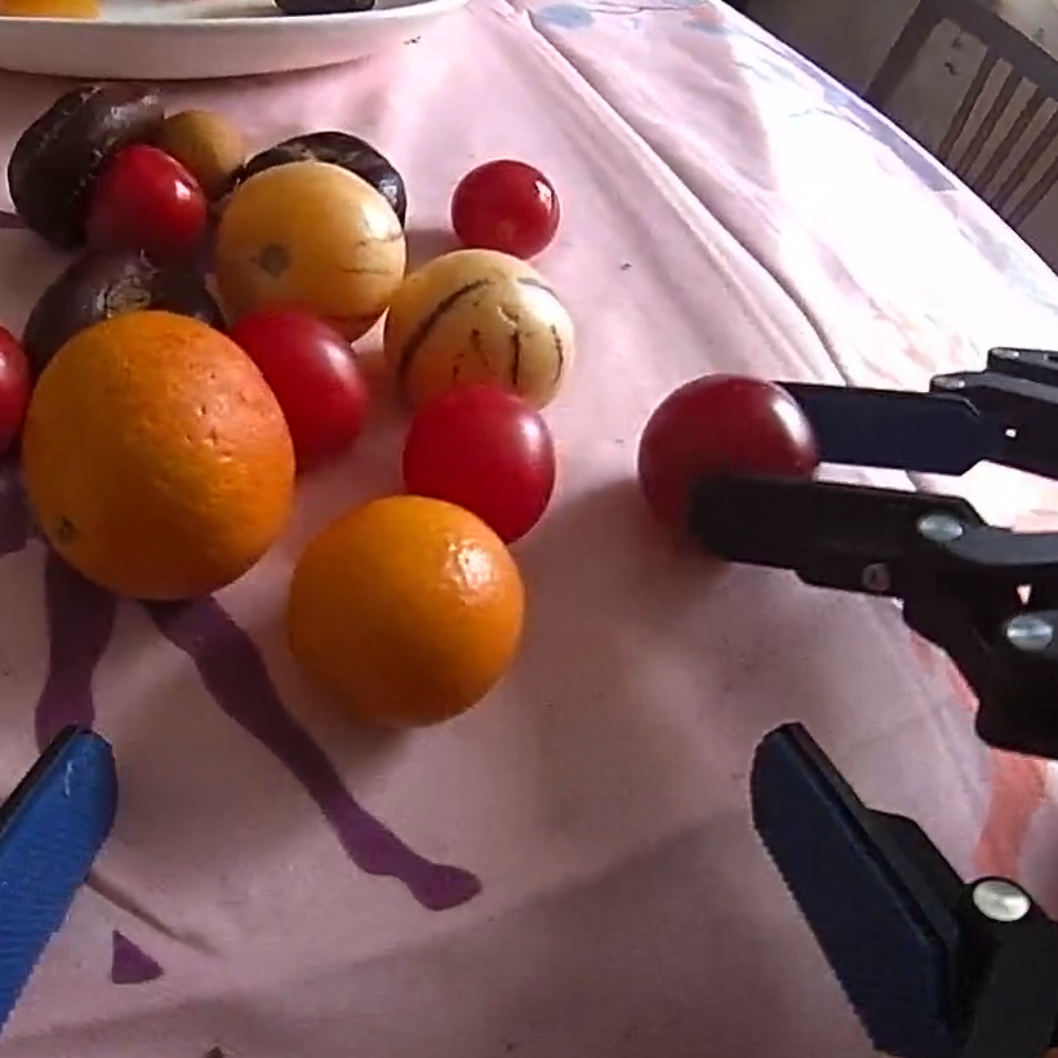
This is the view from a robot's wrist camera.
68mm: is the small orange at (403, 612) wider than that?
nope
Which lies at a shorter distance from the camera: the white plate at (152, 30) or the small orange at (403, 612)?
It's the small orange.
